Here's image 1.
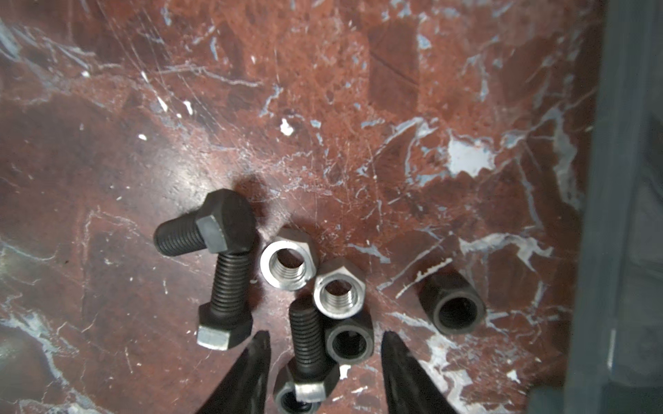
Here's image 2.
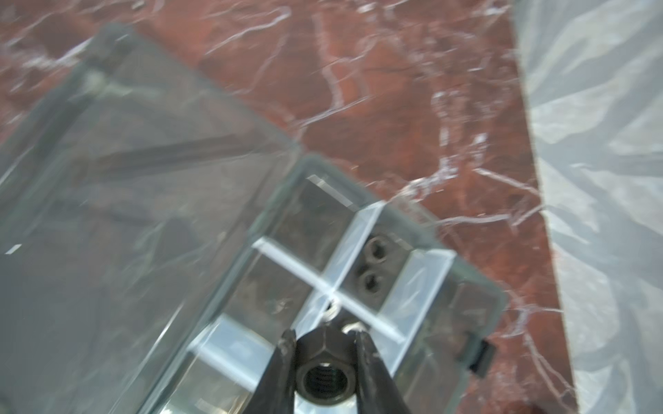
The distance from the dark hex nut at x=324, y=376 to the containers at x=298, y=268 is 9.4 cm.
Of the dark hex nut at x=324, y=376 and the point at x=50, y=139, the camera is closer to the dark hex nut at x=324, y=376.
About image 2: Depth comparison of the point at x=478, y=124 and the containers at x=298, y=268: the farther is the point at x=478, y=124.
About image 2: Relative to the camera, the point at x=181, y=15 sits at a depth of 22.1 cm.
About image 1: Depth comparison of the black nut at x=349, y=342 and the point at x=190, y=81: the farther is the black nut at x=349, y=342.
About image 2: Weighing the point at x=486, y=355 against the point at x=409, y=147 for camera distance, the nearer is the point at x=486, y=355.
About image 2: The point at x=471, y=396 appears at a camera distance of 23.3 cm.
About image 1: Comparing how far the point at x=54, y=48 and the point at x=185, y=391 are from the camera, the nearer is the point at x=54, y=48.
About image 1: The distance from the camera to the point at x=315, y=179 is 10.6 cm.
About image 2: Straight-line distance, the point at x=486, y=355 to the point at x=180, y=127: 31.1 cm.
